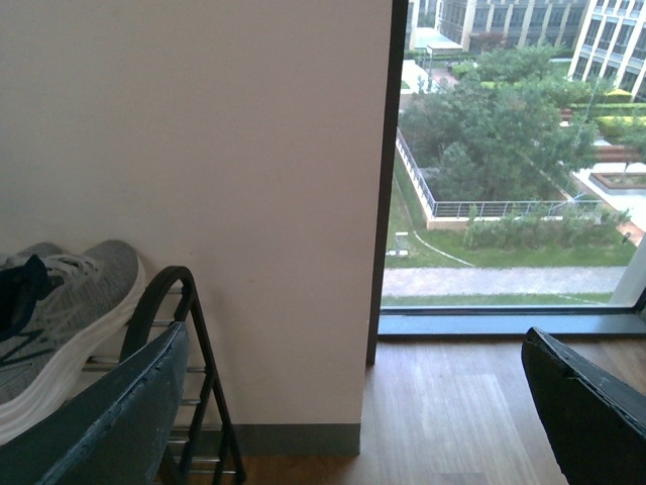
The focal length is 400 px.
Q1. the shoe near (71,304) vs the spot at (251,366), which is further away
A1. The spot at (251,366) is further.

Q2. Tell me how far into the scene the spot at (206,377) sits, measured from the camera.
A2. Estimated at 61.1 centimetres.

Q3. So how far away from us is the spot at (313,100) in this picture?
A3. That's 46.6 centimetres.

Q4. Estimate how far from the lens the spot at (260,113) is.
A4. Close to 46.8 centimetres.

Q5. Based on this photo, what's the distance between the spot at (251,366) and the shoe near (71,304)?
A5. The distance is about 35.0 centimetres.

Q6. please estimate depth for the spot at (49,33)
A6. Depth: 42.1 centimetres.

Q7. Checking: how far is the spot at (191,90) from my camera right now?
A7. Roughly 45.3 centimetres.

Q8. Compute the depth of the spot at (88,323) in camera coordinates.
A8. Depth: 40.9 centimetres.

